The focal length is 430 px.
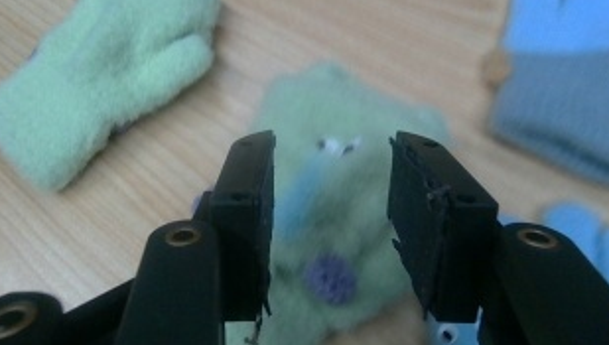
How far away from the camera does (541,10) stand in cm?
19.1

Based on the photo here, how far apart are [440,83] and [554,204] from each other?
64mm

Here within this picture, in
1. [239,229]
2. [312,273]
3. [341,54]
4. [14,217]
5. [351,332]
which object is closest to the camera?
[239,229]

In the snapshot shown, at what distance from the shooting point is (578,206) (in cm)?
15.6

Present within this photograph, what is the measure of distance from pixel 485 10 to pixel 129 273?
193mm

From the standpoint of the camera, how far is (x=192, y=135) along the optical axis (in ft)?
0.58

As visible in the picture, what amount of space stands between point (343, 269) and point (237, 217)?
58 mm

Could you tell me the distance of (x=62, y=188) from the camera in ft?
0.56

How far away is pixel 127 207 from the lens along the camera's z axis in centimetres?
16.5

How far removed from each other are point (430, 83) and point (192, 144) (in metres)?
0.10

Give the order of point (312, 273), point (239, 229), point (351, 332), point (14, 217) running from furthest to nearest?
point (14, 217) > point (351, 332) > point (312, 273) > point (239, 229)

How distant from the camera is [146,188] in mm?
168

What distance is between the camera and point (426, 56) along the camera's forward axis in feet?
0.63

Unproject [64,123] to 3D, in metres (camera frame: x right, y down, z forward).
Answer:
(-0.092, -0.019, 0.160)

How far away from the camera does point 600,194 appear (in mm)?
160

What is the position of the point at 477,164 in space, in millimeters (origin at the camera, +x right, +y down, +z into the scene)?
(67, -3, 167)

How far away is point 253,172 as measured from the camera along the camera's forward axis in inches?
2.99

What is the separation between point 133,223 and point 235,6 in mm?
117

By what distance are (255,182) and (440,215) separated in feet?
0.10

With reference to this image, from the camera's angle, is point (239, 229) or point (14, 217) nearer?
point (239, 229)

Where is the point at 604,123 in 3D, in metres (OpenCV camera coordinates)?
(0.106, -0.018, 0.154)

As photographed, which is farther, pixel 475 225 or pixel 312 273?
pixel 312 273
